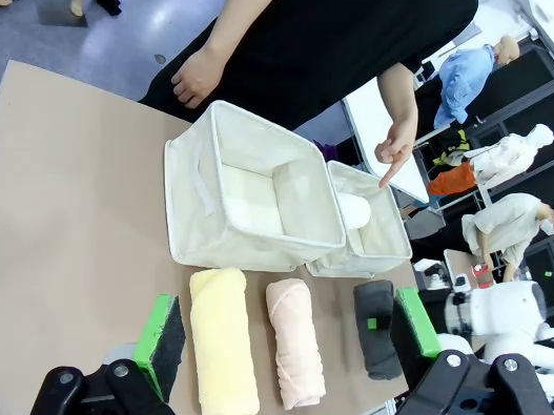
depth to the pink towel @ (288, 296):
60.4 cm
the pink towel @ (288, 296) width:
6.5 cm
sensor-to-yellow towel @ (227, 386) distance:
43.8 cm
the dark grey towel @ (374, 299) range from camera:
73.9 cm
